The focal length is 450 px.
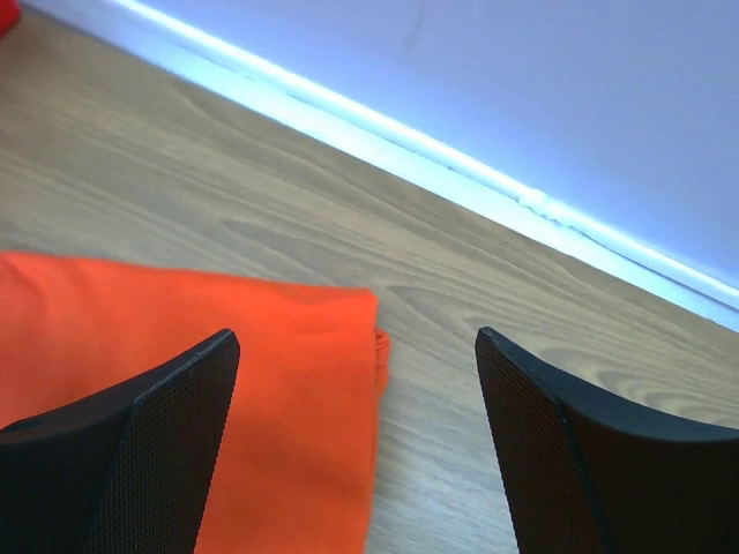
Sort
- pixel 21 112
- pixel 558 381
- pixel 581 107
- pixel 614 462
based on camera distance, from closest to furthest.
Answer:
1. pixel 614 462
2. pixel 558 381
3. pixel 581 107
4. pixel 21 112

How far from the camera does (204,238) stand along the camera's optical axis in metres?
0.242

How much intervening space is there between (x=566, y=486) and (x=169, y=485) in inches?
3.26

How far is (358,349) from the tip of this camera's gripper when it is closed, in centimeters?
8.3

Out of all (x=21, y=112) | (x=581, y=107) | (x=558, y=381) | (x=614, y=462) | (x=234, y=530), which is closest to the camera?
(x=614, y=462)

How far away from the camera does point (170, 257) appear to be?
0.236 meters

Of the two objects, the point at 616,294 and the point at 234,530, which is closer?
the point at 234,530

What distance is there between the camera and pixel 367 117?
280 mm

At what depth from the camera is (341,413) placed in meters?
0.221

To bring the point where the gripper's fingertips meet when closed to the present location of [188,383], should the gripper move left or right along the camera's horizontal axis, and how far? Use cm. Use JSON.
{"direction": "left", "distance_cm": 3.9}

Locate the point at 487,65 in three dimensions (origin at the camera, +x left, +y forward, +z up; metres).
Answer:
(-0.057, 0.221, 0.105)

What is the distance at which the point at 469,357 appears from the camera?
24.4cm

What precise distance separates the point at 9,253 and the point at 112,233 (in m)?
0.045

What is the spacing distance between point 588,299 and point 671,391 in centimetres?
6.9

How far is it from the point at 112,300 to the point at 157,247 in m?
0.036

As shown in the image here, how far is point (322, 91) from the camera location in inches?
11.04

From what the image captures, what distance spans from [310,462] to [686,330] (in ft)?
0.761

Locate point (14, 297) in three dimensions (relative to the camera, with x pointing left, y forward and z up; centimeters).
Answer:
(16.6, 20.8, -0.8)

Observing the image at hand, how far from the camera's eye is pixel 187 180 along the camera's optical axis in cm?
25.1

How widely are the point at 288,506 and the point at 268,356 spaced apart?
0.069 metres

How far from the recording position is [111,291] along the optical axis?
21.8cm

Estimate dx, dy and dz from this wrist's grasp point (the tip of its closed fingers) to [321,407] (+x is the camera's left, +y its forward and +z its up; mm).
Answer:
(19, 71, -43)

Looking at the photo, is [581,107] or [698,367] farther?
[698,367]

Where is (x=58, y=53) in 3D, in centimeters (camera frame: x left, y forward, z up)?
(18.5, 26.3, 13.3)

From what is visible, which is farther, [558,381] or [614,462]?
[558,381]

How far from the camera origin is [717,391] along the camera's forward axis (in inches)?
10.24

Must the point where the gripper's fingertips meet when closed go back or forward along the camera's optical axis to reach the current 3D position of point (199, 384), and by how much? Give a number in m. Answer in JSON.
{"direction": "back", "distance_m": 0.033}
